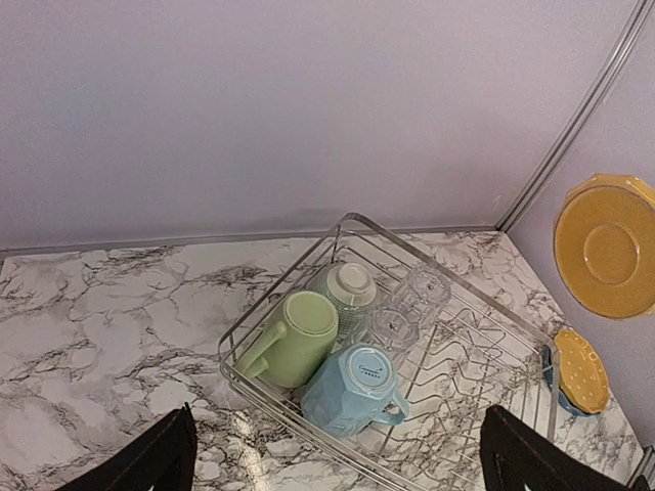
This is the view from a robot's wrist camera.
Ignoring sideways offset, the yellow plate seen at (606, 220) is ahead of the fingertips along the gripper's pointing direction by 25.1 cm.
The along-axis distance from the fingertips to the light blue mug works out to 15.0 cm.
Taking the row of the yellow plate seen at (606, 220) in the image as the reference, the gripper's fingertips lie below it.
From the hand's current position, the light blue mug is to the right.
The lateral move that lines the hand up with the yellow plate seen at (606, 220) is 32.6 cm to the right.
